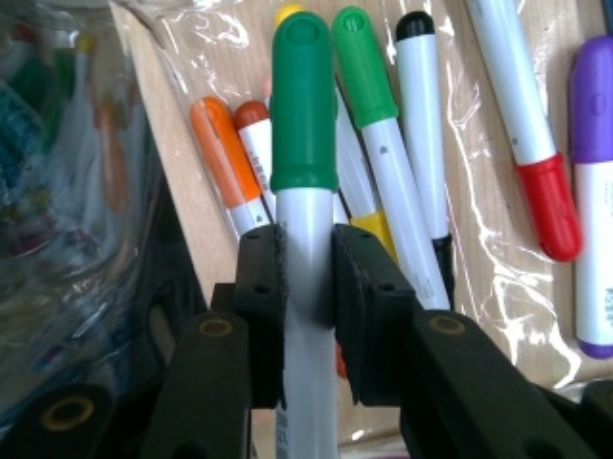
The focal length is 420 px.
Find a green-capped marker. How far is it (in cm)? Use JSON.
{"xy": [301, 100], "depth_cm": 10.9}
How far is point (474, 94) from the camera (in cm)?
17.4
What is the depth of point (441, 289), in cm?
17.0
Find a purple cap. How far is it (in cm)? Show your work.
Location: (596, 96)
Opposite edges: (597, 37), (597, 161)
Apparent size = 161 − 37 = 124 px
Real size ≈ 4.7 cm
Distance = focal length × real size / apparent size = 420 × 4.7 / 124 = 15.9 cm
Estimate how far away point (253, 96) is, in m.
0.182
